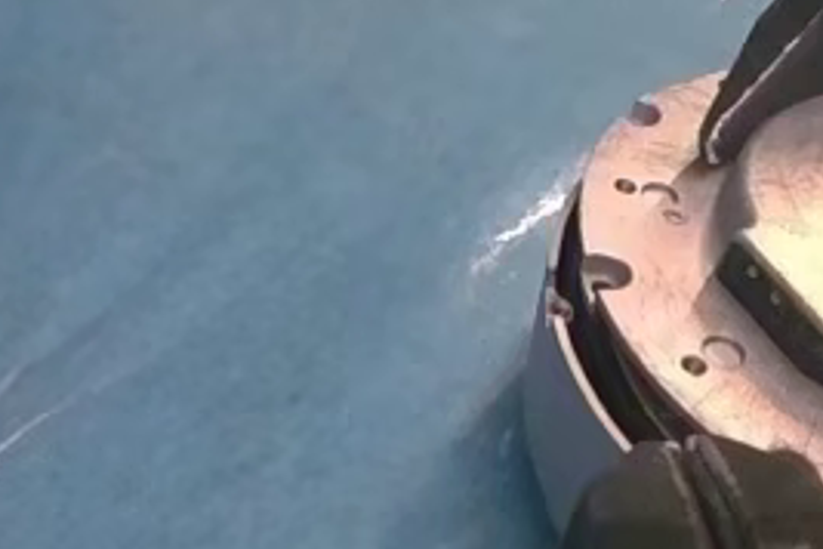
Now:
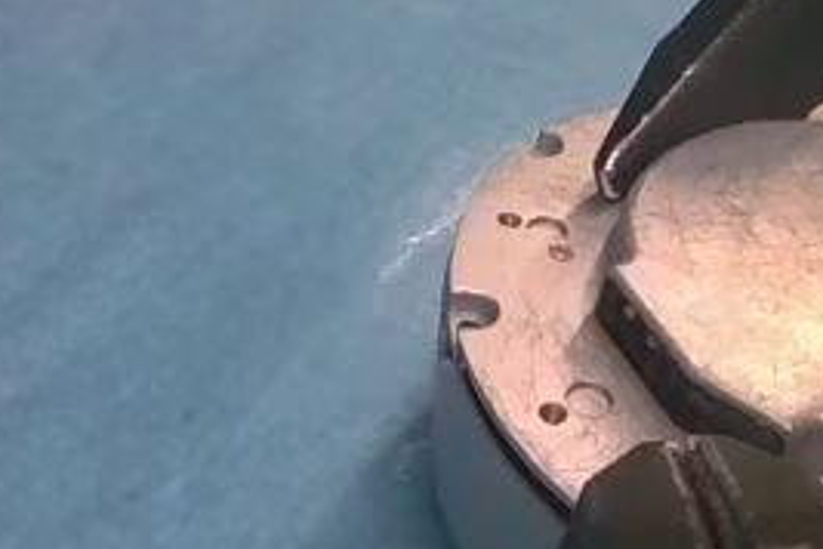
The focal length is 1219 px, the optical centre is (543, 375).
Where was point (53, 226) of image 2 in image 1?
[164, 219]
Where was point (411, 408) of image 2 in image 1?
[503, 392]
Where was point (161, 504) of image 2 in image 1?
[274, 476]
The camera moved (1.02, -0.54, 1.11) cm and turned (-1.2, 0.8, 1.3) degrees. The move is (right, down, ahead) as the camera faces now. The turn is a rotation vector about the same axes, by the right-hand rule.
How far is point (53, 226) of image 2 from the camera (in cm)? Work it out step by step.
In image 1: (164, 219)
Lens distortion: small
With the camera's turn undone = (164, 219) rotated by (1.2, -0.8, -1.3) degrees = (140, 201)
Parallax in x = 140 - 53 = 87 px
Pixels from centre = 140 - 543 = -403 px
Depth = (focal length * move right - pixels from centre * move ahead) / parallax = (1219 * 1.02 - (-403) * 1.11) / 87 = (1243.38 - (-447.33)) / 87 = 1690.71 / 87 = 19.4 cm
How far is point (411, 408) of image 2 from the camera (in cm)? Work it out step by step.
In image 1: (503, 392)
Lens distortion: small
With the camera's turn undone = (503, 392) rotated by (1.2, -0.8, -1.3) degrees = (486, 368)
Parallax in x = 486 - 411 = 75 px
Pixels from centre = 486 - 543 = -57 px
Depth = (focal length * move right - pixels from centre * move ahead) / parallax = (1219 * 1.02 - (-57) * 1.11) / 75 = (1243.38 - (-63.27)) / 75 = 1306.65 / 75 = 17.4 cm
